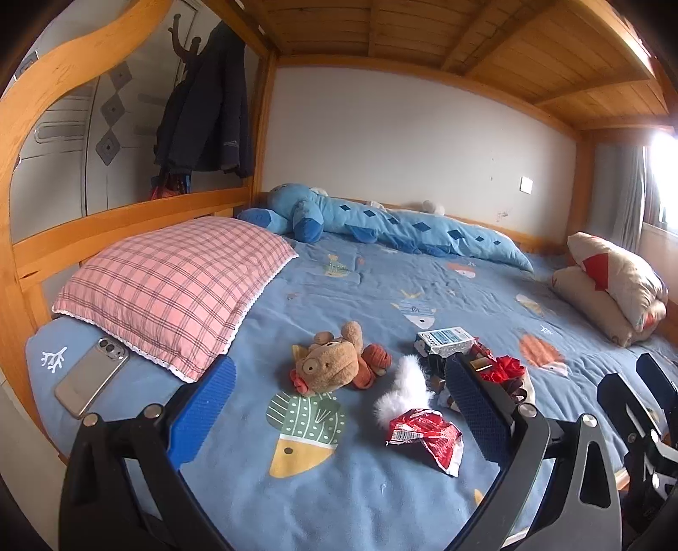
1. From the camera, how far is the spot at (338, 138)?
Close to 1214 millimeters.
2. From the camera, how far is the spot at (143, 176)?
Close to 1077 millimeters.
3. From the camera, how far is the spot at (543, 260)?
Close to 1244 millimeters.
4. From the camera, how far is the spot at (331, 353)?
Close to 319 millimeters.
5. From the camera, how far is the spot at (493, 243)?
Close to 1141 millimeters.
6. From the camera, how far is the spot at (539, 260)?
Close to 1237 millimeters.
